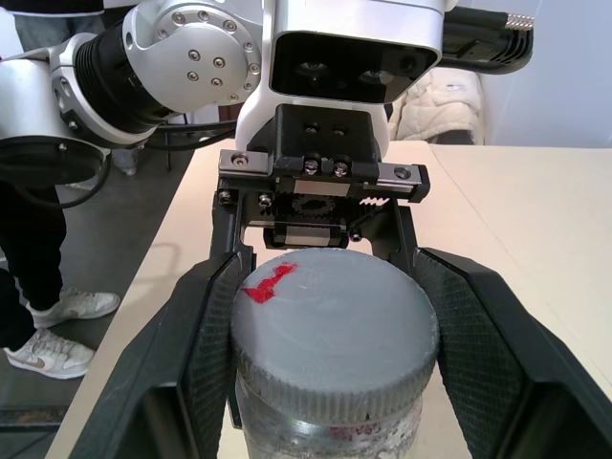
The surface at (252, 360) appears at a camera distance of 7.5 centimeters.
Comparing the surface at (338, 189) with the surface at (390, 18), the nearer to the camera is the surface at (390, 18).
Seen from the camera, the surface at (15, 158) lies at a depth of 22.3 centimeters.
